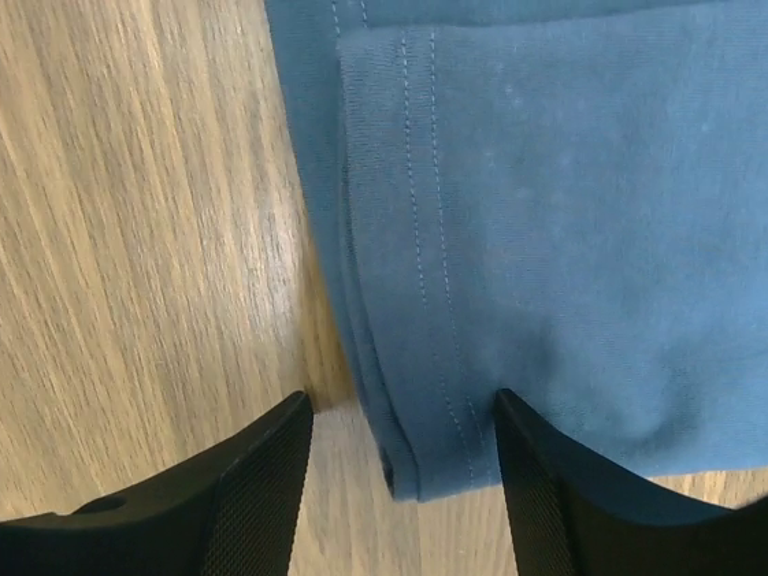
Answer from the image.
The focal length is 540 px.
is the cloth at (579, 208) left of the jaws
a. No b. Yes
a

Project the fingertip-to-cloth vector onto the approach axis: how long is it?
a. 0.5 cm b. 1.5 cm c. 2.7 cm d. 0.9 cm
c

